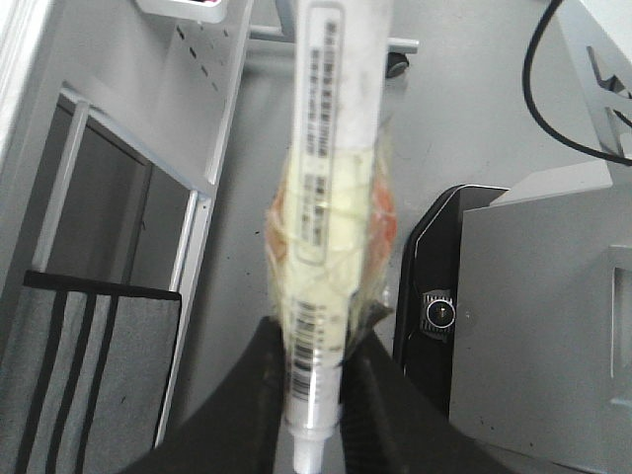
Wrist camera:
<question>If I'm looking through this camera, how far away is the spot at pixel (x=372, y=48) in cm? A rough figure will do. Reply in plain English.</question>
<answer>That's 7 cm.</answer>
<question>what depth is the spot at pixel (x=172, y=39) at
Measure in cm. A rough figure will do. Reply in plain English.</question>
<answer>51 cm.</answer>
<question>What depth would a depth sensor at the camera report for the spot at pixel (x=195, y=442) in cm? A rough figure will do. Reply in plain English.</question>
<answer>Roughly 7 cm.</answer>
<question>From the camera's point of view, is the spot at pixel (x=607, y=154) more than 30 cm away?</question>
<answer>Yes</answer>
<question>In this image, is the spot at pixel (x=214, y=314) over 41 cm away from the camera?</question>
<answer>Yes</answer>
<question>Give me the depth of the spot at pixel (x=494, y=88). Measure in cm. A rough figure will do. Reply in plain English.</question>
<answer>Around 110 cm.</answer>
